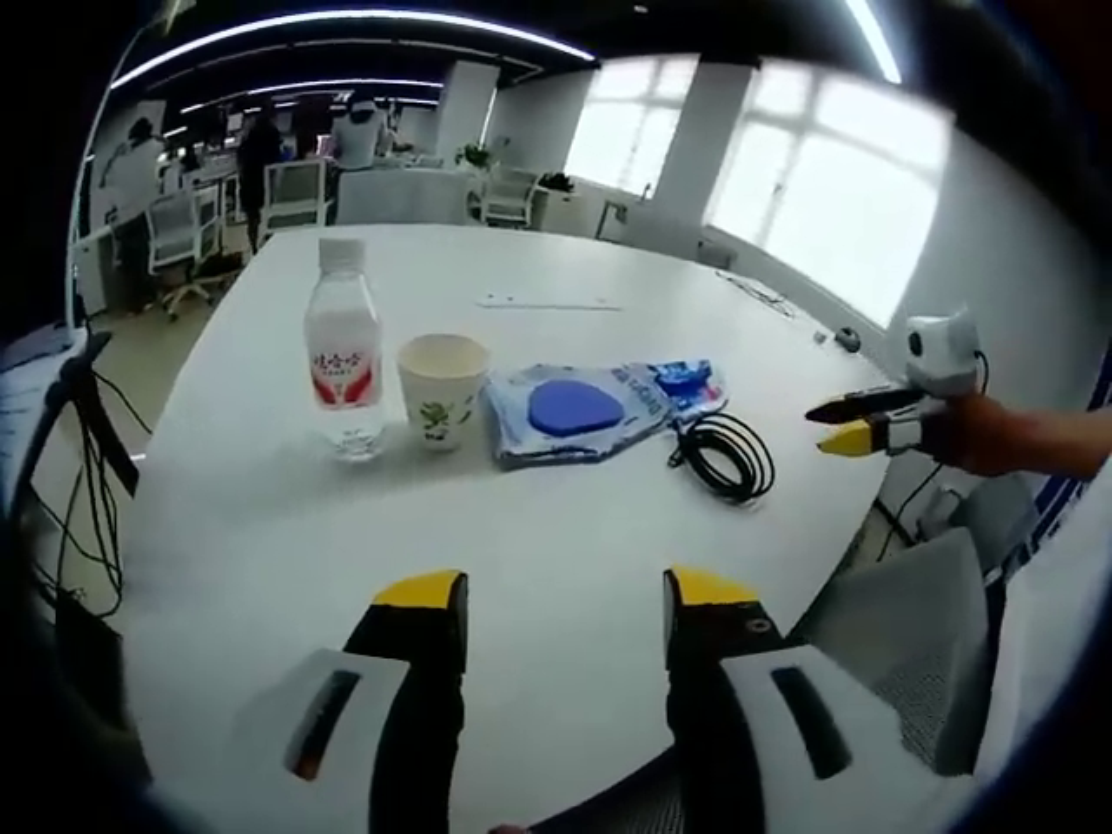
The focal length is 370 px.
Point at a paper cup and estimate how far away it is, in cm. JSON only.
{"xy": [438, 360], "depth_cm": 28.0}
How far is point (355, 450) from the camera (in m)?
0.255
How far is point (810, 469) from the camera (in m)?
0.433
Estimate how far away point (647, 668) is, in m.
0.197
